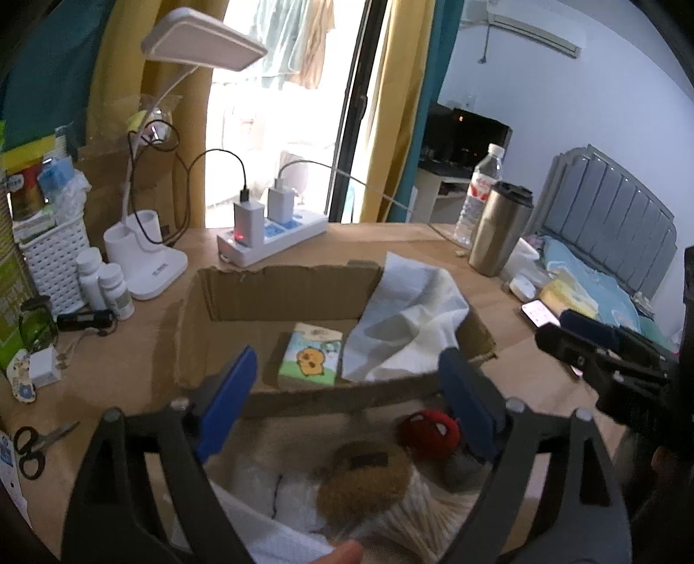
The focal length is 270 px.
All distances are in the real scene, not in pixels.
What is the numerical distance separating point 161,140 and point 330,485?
412 mm

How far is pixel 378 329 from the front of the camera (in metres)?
0.27

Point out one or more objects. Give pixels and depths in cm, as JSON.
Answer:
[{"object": "cardboard box", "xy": [278, 290], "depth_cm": 25.5}]

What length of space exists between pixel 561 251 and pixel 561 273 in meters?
1.36

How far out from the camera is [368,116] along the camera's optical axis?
1.03 m

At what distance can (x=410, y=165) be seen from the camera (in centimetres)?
106.1

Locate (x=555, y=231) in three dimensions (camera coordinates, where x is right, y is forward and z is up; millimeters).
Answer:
(1667, 1595, 387)

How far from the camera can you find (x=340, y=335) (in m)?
0.25

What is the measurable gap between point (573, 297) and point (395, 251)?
13.56 inches

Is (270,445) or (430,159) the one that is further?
(430,159)

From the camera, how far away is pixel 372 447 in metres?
0.16

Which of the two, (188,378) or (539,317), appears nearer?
(188,378)

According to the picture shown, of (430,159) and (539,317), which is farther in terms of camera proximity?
(430,159)

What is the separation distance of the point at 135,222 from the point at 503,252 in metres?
0.57

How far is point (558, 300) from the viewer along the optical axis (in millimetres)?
350

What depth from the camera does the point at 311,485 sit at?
132mm

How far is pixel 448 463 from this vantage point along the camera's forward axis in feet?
0.54

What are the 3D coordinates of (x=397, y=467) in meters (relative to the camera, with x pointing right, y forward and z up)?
(0.033, 0.133, -0.115)
